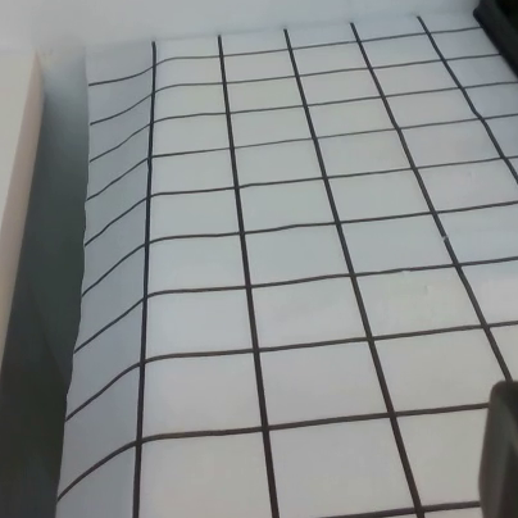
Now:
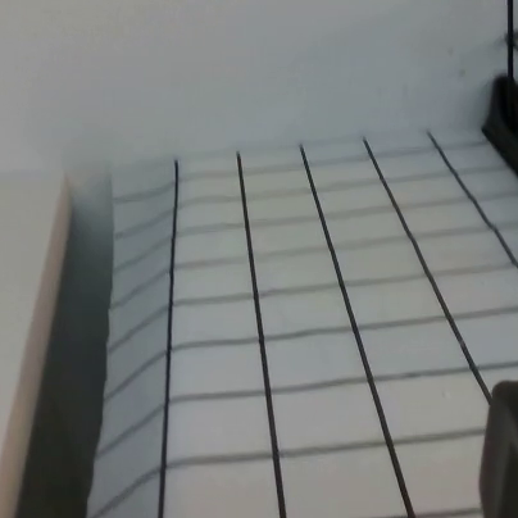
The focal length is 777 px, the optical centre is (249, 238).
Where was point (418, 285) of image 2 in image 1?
[403, 178]
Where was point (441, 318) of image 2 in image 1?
[426, 213]
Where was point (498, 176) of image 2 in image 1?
[488, 63]
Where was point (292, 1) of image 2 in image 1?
out of view
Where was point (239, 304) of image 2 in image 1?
[219, 195]
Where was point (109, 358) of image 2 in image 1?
[86, 252]
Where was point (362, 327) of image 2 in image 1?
[344, 221]
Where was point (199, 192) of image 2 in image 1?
[177, 78]
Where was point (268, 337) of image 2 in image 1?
[249, 231]
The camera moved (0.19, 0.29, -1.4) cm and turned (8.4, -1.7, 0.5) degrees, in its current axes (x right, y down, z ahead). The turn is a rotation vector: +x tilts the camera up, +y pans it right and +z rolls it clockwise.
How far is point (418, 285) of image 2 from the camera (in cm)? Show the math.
Match in image 1: (403, 178)
Lens distortion: small
Corrected for the turn = (403, 178) rotated by (-8.4, 1.7, -0.5) degrees = (427, 291)
Parallax in x = 427 - 418 = 9 px, too small to triangulate
Depth by eye ~ 44.0 cm
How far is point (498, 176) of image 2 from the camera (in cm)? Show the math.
Match in image 1: (488, 63)
Lens distortion: small
Corrected for the turn = (488, 63) rotated by (-8.4, 1.7, -0.5) degrees = (507, 176)
Parallax in x = 507 - 498 = 9 px, too small to triangulate
Depth by eye ~ 54.5 cm
